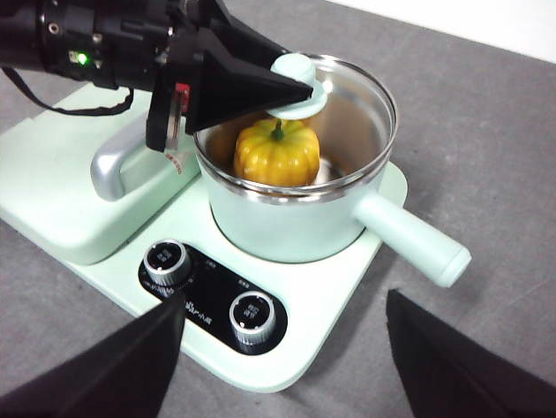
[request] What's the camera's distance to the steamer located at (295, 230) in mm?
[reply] ~292mm.
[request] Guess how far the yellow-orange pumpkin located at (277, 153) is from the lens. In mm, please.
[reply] ~344mm.
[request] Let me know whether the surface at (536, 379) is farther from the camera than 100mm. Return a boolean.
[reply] False
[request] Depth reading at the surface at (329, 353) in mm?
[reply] ~341mm.
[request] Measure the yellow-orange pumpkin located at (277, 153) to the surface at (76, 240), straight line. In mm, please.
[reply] ~177mm.
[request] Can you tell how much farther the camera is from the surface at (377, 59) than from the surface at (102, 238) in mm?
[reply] ~286mm.
